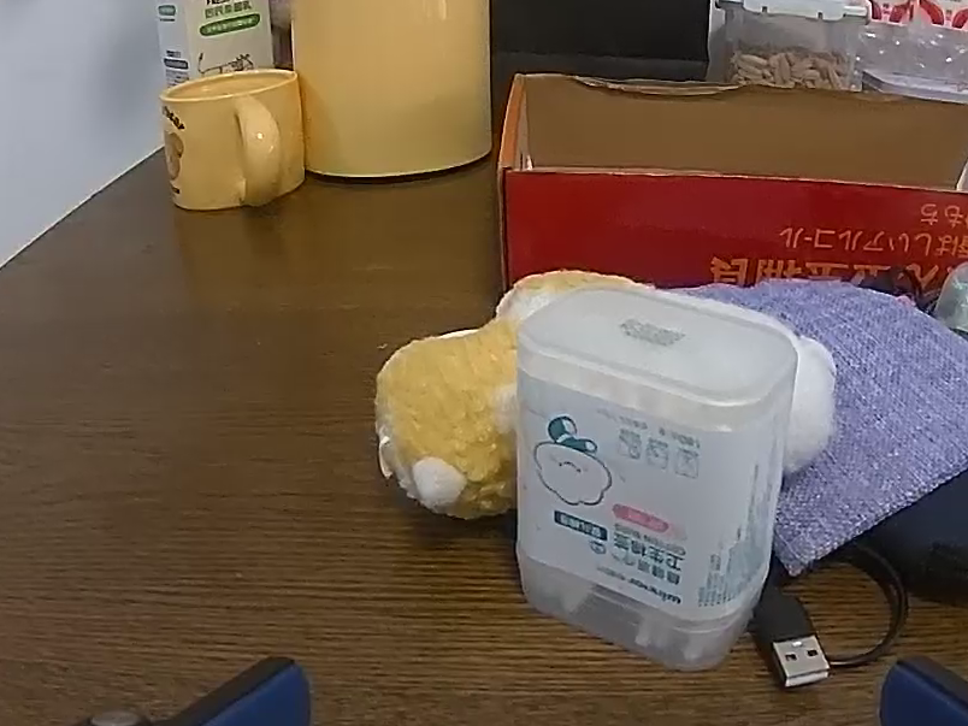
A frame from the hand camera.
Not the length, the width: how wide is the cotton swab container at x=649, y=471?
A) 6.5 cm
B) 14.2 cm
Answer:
A
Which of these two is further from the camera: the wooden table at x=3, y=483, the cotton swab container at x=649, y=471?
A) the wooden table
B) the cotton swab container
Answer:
A
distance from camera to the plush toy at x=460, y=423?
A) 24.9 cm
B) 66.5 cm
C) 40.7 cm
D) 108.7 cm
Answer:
A
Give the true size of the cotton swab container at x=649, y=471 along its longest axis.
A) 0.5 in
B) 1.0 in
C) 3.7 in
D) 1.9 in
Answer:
C
